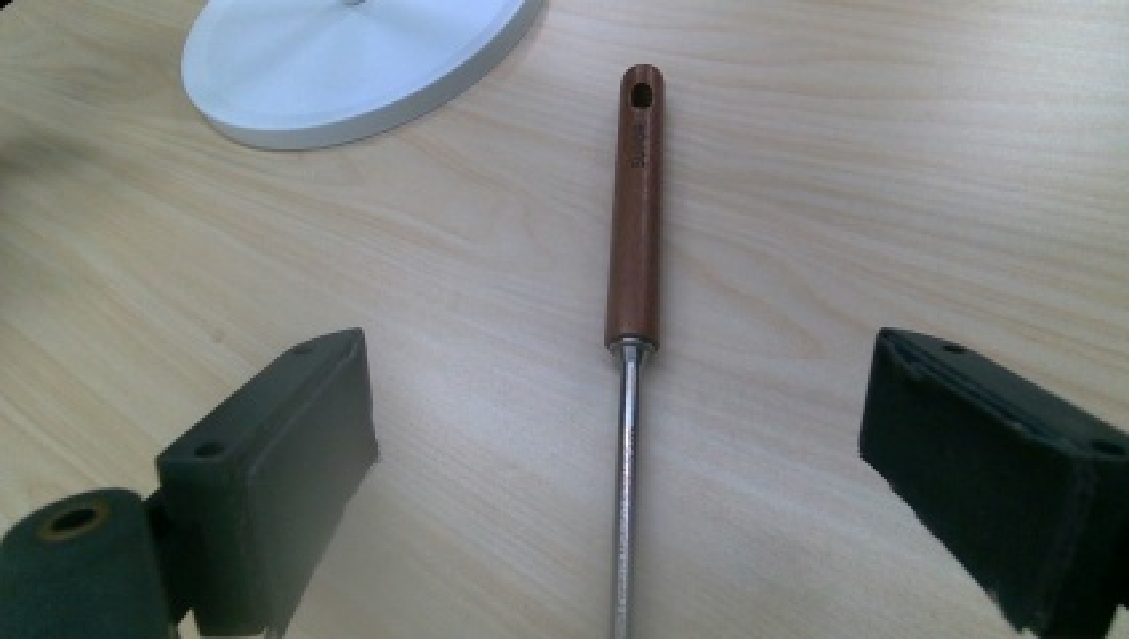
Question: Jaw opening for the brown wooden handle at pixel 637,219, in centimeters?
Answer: 1.5 cm.

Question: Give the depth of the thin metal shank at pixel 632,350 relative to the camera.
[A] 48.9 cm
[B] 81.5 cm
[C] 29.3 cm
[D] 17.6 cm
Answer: D

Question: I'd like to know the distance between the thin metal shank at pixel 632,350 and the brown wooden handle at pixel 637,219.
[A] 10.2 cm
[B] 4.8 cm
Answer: B

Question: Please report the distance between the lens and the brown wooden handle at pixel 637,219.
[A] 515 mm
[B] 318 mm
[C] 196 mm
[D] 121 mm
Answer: C

